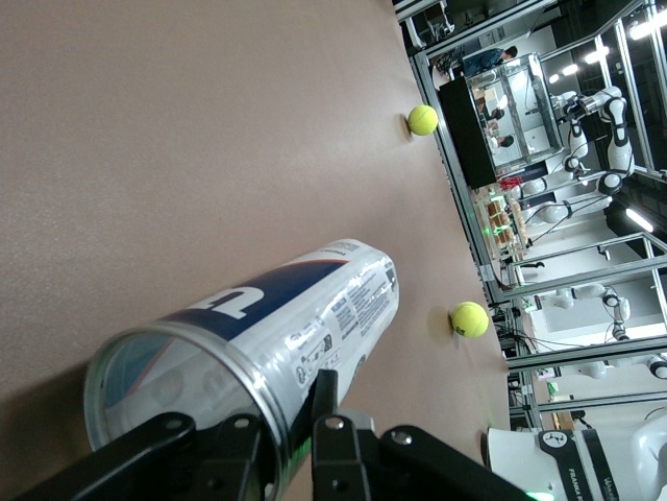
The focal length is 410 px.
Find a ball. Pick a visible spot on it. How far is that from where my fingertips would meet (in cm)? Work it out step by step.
Where the fingertips would meet: pixel (311, 408), depth ≈ 16.4 cm
Ball: pixel (469, 317), depth ≈ 73.2 cm
Forward = object depth - fingertip depth = 73.2 - 16.4 = 56.8 cm
Right of the fingertips ≈ 25.1 cm
Down from the fingertips ≈ 5.2 cm
Total distance = sqrt(forward^2 + right^2 + down^2) = sqrt(56.8^2 + 25.1^2 + 5.2^2) = 62.3 cm
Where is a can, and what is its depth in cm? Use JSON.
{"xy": [246, 350], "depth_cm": 12.7}
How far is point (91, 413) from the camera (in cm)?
14.0
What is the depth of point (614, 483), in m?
0.570
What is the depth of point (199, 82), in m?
0.261
